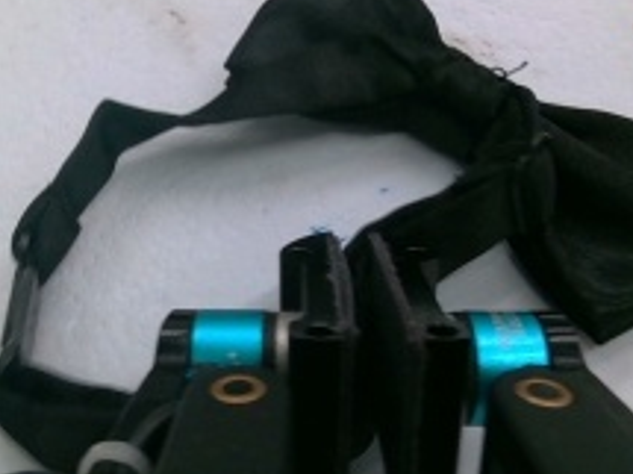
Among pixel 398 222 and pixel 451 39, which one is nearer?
pixel 398 222

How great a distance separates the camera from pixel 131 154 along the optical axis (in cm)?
13.9

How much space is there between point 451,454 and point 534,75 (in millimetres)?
102

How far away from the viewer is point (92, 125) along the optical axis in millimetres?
137

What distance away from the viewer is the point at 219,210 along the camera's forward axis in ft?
0.426

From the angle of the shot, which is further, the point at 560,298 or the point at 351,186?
the point at 351,186

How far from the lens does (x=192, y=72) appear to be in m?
0.152

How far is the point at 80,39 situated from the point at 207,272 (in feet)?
0.257

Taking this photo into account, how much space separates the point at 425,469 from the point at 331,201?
66mm

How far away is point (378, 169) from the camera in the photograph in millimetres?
134

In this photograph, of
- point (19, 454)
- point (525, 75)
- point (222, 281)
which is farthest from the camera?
point (525, 75)

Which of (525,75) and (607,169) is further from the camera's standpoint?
(525,75)

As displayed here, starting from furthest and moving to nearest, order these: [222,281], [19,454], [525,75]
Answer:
[525,75] > [222,281] > [19,454]

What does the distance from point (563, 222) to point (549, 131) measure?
0.016 m

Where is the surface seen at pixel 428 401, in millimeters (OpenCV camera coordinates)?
(13, 19, 74)

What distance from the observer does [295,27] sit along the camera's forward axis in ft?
0.437

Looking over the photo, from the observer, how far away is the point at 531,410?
0.218 feet

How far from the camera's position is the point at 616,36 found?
0.509 feet

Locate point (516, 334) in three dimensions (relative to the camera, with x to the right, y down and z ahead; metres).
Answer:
(0.025, 0.012, 0.080)

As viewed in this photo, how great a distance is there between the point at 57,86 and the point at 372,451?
4.47 inches

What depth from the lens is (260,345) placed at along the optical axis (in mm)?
79

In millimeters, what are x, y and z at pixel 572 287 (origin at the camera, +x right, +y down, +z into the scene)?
(40, 8, 101)

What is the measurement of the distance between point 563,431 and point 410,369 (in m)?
0.017
